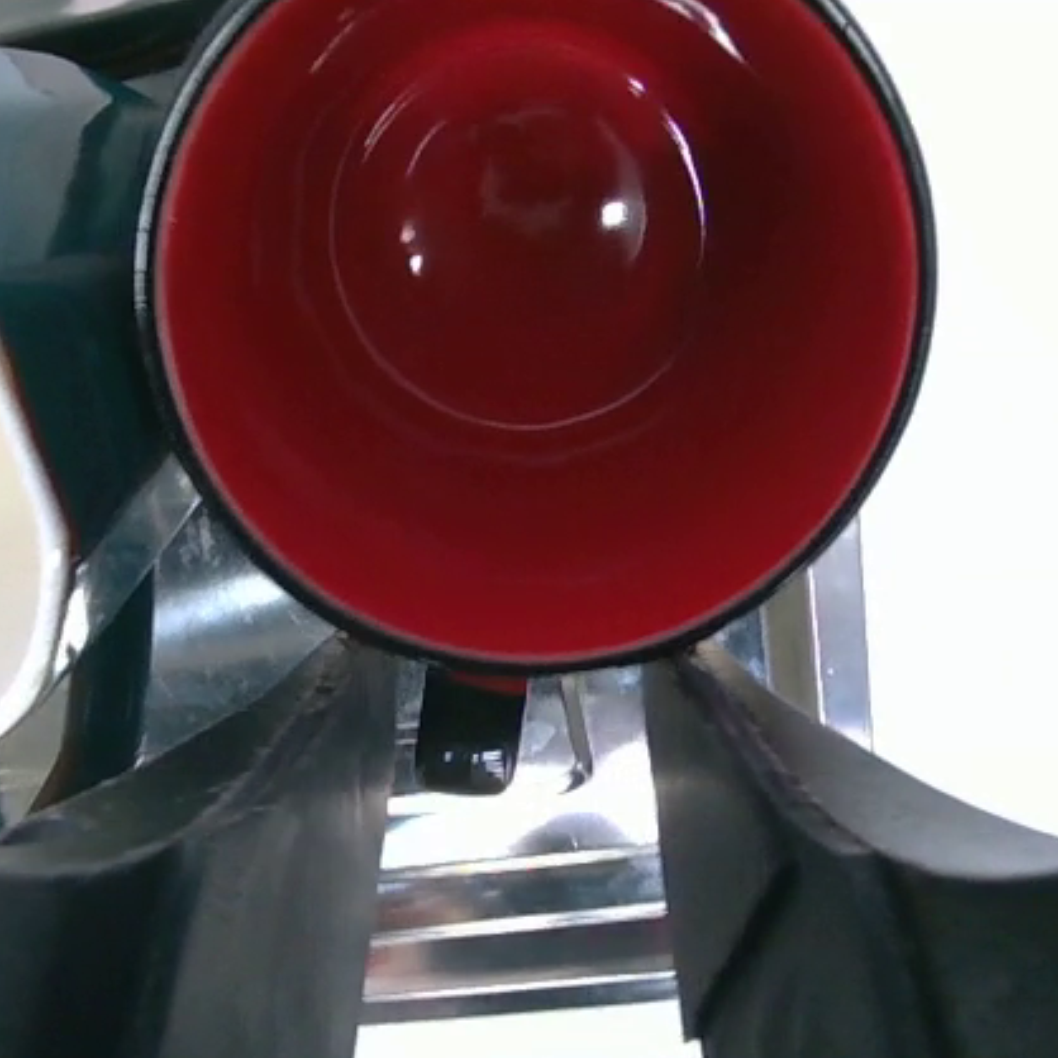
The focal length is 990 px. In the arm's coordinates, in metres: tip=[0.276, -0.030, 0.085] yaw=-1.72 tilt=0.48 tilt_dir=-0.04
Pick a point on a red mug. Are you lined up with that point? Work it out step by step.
Red mug: at (535, 241)
Going straight down, the gripper lands at: (520, 638)
Offset right in the picture ≈ 0.000 m
Offset up in the picture ≈ 0.054 m
Picture right, in the arm's axes = (cos(yaw), sin(yaw)) = (cos(-1.72), sin(-1.72)) = (-0.149, -0.989)
Picture up, in the arm's axes = (-sin(yaw), cos(yaw)) = (0.989, -0.149)
Move = offset right × picture right + offset up × picture up = 0.000 × (-0.149, -0.989) + 0.054 × (0.989, -0.149) = (0.053, -0.008) m
Target = tip + move = (0.276, -0.030) + (0.053, -0.008) = (0.329, -0.038) m
Length of the move = √(0.053² + (-0.008)²) = 0.054 m
Lined up (within 0.02 m)? 0.054 ≥ 0.02, so no
